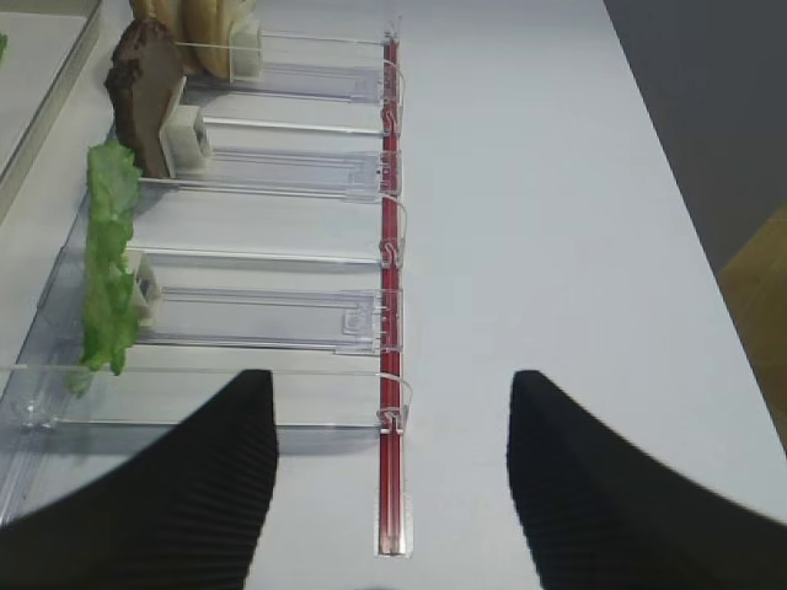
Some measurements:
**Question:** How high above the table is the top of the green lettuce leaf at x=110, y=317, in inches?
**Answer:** Approximately 4.1 inches.

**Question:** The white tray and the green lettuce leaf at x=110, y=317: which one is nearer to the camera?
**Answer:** The green lettuce leaf.

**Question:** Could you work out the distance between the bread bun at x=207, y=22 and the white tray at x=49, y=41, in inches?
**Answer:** Approximately 6.3 inches.

